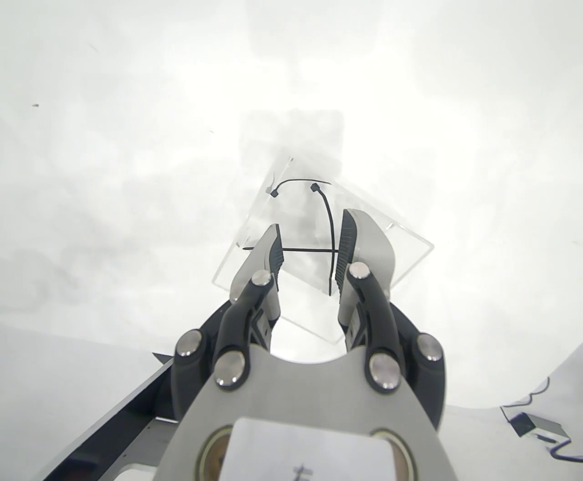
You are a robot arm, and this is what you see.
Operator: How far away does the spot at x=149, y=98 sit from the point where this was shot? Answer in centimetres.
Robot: Around 12.9 cm.
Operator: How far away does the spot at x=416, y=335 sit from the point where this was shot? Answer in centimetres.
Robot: Around 7.0 cm.
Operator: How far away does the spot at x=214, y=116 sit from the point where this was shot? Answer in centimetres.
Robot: Around 13.0 cm.
